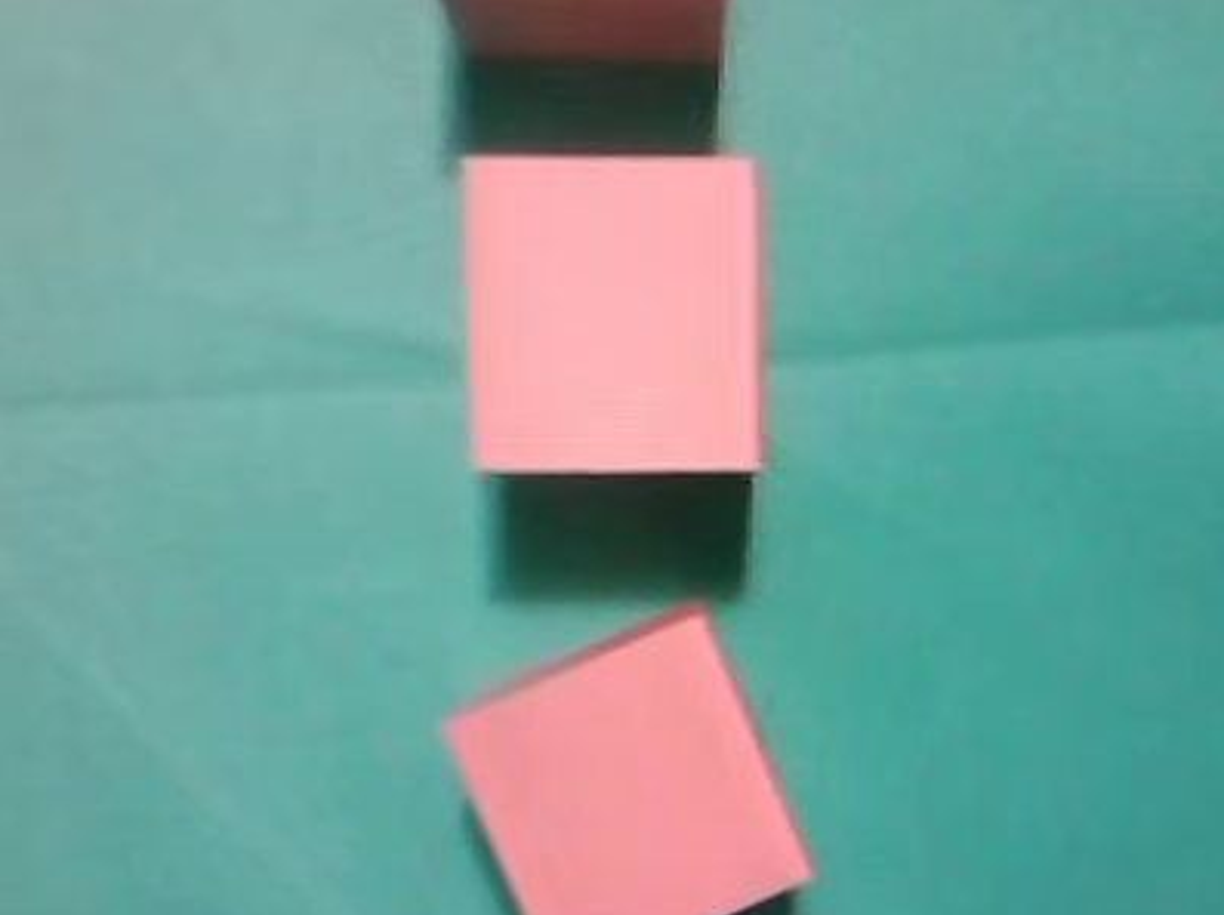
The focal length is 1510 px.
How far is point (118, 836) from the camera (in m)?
0.179
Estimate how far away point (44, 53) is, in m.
0.169
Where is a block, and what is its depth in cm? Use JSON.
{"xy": [618, 768], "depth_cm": 15.3}
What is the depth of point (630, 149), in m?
0.173
